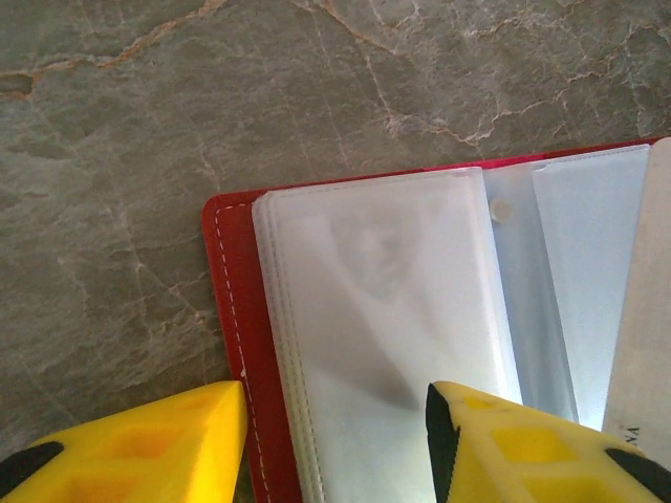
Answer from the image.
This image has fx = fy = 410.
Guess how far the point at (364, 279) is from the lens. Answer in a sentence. The point at (364, 279) appears at a camera distance of 92 millimetres.
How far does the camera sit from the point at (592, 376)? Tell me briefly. The depth of the point at (592, 376) is 120 millimetres.
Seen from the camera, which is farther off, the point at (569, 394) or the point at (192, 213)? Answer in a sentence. From the camera's viewpoint, the farther of the point at (569, 394) and the point at (192, 213) is the point at (569, 394).
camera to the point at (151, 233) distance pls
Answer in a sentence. The point at (151, 233) has a depth from the camera of 91 millimetres.
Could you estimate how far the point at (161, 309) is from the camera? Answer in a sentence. The point at (161, 309) has a depth from the camera of 91 millimetres.
